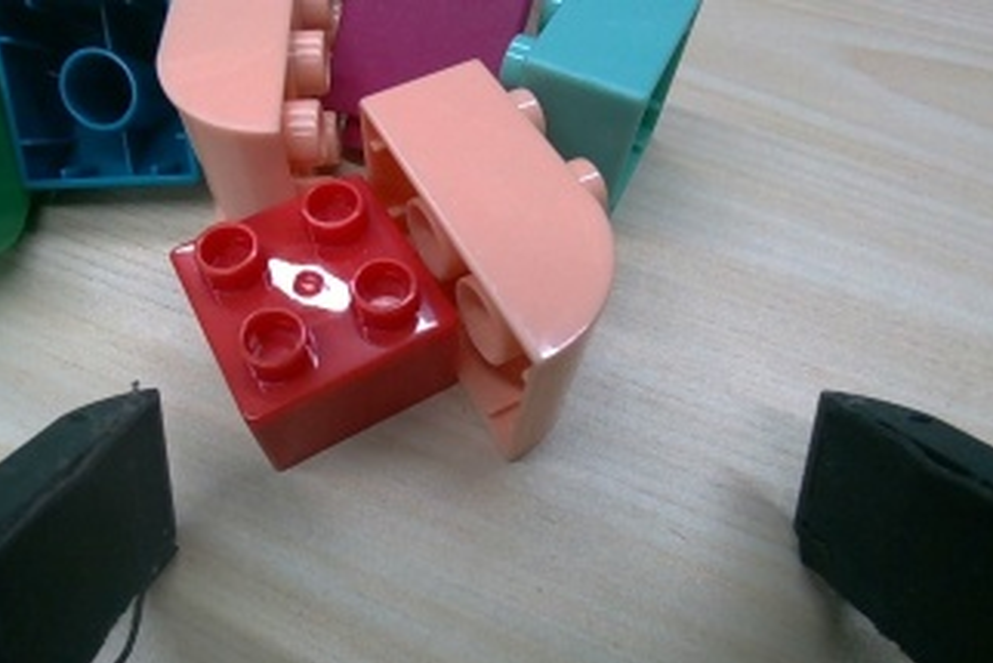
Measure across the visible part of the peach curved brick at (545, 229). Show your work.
Physical size ≈ 2.3 cm
Edges: (441, 277), (606, 202)
Apparent size = √((606 - 441)² + (277 - 202)²) = 181 px
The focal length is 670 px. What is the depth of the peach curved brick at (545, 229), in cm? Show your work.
Distance from the camera = focal length × physical size / apparent size = 670 × 2.3 / 181 = 8.5 cm
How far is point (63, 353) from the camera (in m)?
0.112
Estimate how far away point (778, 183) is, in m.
0.128
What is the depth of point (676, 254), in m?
0.120
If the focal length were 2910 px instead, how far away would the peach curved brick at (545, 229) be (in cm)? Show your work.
Distance from the camera = focal length × physical size / apparent size = 2910 × 2.3 / 181 = 37.0 cm
